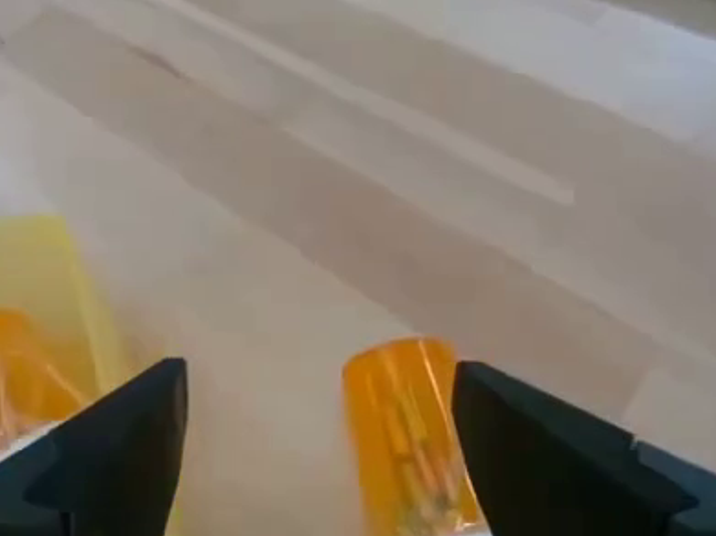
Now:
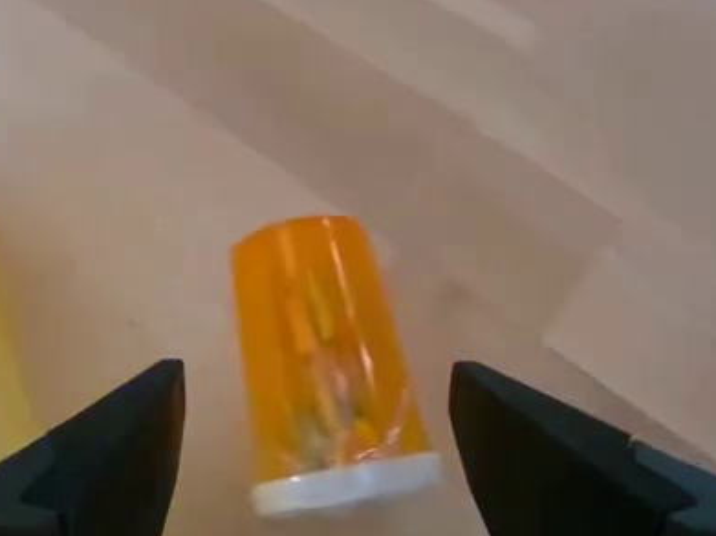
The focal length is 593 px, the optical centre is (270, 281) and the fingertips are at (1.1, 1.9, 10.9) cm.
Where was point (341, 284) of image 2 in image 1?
[434, 395]
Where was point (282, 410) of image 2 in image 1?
[392, 503]
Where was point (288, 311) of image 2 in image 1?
[388, 419]
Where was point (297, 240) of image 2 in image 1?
[398, 357]
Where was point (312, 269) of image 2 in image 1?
[410, 382]
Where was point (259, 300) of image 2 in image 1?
[368, 409]
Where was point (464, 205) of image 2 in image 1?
[527, 334]
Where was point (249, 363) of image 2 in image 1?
[357, 463]
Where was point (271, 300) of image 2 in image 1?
[378, 408]
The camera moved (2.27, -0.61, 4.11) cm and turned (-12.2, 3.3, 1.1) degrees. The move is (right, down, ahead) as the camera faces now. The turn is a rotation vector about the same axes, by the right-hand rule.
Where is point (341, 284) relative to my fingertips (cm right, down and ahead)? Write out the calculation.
Same point in image 1: (434, 395)
Lens distortion: small
Corrected for the turn = (434, 395) rotated by (12.2, -3.3, -1.1) degrees = (396, 264)
Disparity in x = 396 - 341 = 55 px
Pixels from centre = 396 - 270 = 126 px
Depth = (focal length × move right - pixels from centre × move ahead) / disparity = (593 × 2.27 - 126 × 4.11) / 55 = (1346.11 - 517.86) / 55 = 828.25 / 55 = 15.1 cm
Right of the camera = (x - centre x) × depth / focal length = (341 - 270) × 15.1 / 593 = 1.8 cm
Down from the camera = (y - centre y) × depth / focal length = (284 - 281) × 15.1 / 593 = 0.1 cm
Offset = (right, down, depth) - fingertips = (1.8, 0.1, 15.1) - (1.1, 1.9, 10.9) = (0.7, -1.8, 4.2) cm
Between the fingers? no
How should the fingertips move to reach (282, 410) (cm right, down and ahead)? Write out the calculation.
Same point in image 1: (392, 503)
Lens distortion: small
Corrected for the turn = (392, 503) rotated by (12.2, -3.3, -1.1) degrees = (354, 364)
Disparity in x = 354 - 282 = 72 px
Pixels from centre = 354 - 270 = 84 px
Depth = (focal length × move right - pixels from centre × move ahead) / disparity = (593 × 2.27 - 84 × 4.11) / 72 = (1346.11 - 345.24) / 72 = 1000.87 / 72 = 13.9 cm
Right of the camera = (x - centre x) × depth / focal length = (282 - 270) × 13.9 / 593 = 0.3 cm
Down from the camera = (y - centre y) × depth / focal length = (410 - 281) × 13.9 / 593 = 3.0 cm
Offset = (right, down, depth) - fingertips = (0.3, 3.0, 13.9) - (1.1, 1.9, 10.9) = (-0.8, 1.1, 3.0) cm
Between the fingers? no
